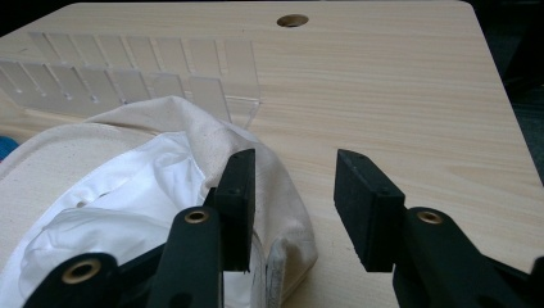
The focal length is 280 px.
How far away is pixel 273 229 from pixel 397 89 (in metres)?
0.223

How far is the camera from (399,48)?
336 mm

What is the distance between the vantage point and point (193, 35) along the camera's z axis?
428mm

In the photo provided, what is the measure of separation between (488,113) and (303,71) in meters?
0.184

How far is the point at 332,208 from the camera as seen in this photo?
0.655ft

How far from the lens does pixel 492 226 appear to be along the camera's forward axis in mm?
177

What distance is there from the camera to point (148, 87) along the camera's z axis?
241 mm

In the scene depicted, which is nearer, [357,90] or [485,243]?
[485,243]

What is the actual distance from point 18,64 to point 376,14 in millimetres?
442

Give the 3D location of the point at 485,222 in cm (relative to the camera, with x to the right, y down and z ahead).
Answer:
(13.9, 4.5, 17.9)

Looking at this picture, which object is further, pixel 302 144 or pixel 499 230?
pixel 302 144

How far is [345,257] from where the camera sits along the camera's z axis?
0.175 metres

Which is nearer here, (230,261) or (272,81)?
(230,261)

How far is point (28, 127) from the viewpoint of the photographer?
1.029 feet

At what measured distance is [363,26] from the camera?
0.388m

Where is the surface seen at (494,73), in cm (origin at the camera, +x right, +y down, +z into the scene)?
(22.7, -8.1, 28.2)

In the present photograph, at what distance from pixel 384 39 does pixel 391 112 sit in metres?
0.148
